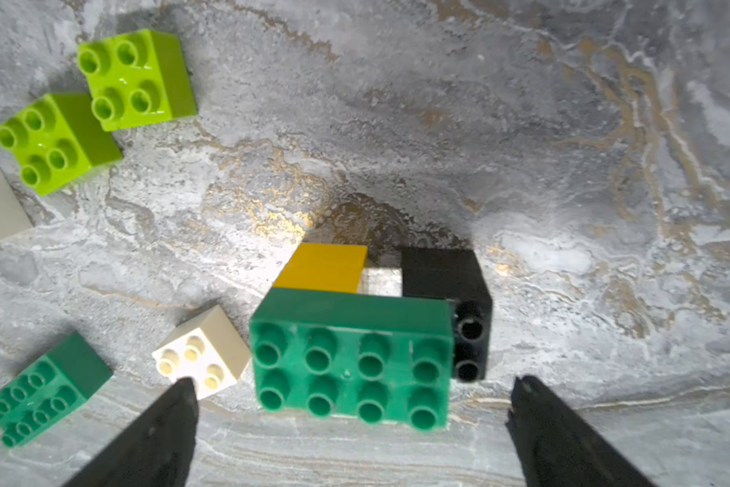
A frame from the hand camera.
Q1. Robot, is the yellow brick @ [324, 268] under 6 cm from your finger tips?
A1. Yes

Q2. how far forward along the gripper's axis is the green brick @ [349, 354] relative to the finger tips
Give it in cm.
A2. 1.0

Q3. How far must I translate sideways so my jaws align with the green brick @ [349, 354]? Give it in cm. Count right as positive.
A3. -0.4

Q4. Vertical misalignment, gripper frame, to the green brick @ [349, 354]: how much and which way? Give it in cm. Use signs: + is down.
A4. -0.4

